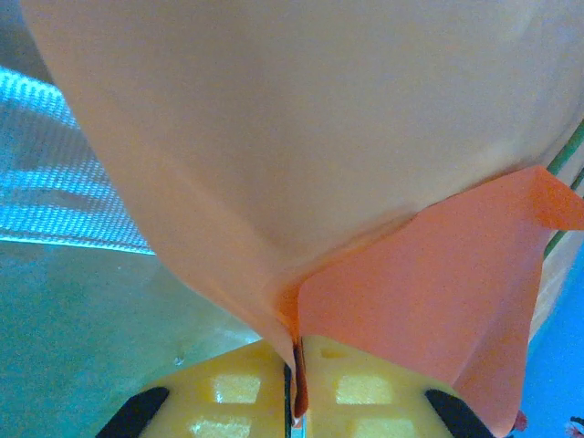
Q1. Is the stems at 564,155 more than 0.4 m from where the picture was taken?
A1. no

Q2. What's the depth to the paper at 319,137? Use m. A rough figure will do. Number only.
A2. 0.10

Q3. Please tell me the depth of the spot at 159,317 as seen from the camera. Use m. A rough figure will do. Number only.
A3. 0.08

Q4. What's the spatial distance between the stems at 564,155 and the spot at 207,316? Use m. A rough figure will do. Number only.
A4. 0.28

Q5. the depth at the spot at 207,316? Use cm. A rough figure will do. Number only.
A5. 9

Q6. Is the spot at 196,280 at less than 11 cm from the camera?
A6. yes

